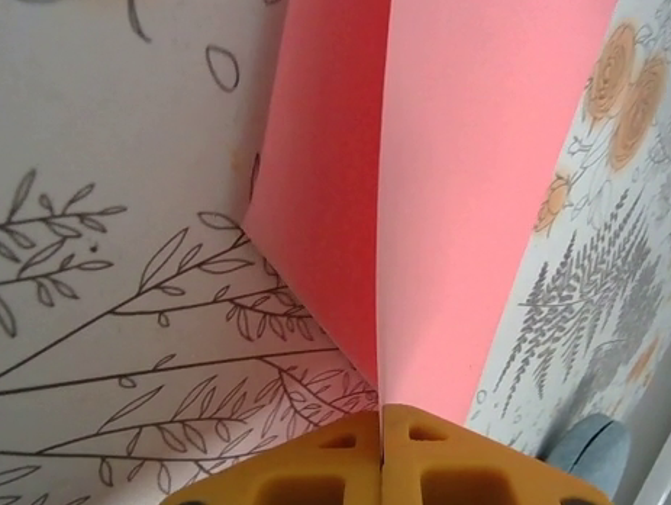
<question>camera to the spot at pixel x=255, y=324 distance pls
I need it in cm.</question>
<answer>9.1 cm.</answer>
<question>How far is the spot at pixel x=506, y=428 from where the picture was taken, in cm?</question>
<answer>23.0 cm.</answer>
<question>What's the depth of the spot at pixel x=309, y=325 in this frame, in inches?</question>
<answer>4.0 in.</answer>
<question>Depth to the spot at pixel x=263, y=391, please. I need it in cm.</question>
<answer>10.0 cm.</answer>
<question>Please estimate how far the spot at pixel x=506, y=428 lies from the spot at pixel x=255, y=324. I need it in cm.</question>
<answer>17.2 cm.</answer>
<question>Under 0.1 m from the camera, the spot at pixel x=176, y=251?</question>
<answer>Yes.</answer>
